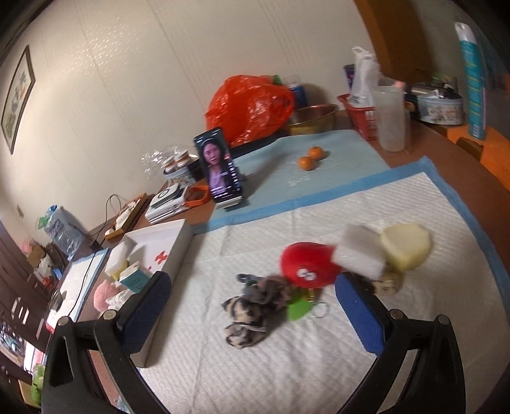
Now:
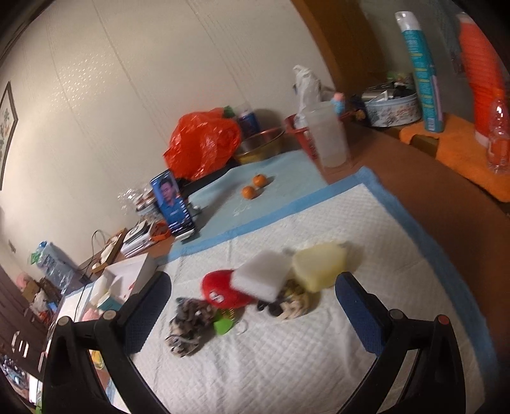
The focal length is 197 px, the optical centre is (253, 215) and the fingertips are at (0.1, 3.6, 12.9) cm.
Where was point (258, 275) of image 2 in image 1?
[365, 250]
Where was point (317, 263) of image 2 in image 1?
[407, 242]
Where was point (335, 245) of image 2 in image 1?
[416, 227]
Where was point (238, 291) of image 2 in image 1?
[341, 267]
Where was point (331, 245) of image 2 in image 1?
[412, 226]
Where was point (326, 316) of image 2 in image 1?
[410, 297]
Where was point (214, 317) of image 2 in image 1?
[292, 298]
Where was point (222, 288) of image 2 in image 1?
[315, 263]
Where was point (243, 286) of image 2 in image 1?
[348, 262]
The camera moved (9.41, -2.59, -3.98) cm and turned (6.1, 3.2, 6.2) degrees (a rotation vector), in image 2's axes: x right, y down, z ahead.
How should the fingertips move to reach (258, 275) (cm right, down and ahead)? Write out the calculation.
Same point in image 1: (365, 250)
Lens distortion: too large to triangulate
Estimated depth ≈ 20.5 cm
Right of the camera ≈ 0.6 cm
Down from the camera ≈ 6.5 cm
From the fingertips = (right, down, depth) − fingertips = (0.6, 6.5, 20.5) − (0.1, 3.6, 12.9) = (0.5, 2.9, 7.6) cm
Between the fingers? no
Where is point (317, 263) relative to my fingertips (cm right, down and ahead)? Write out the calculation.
Same point in image 1: (407, 242)
Lens distortion: too large to triangulate
Estimated depth ≈ 21.8 cm
Right of the camera ≈ 7.6 cm
Down from the camera ≈ 5.7 cm
From the fingertips = (right, down, depth) − fingertips = (7.6, 5.7, 21.8) − (0.1, 3.6, 12.9) = (7.5, 2.1, 8.9) cm
Between the fingers? no
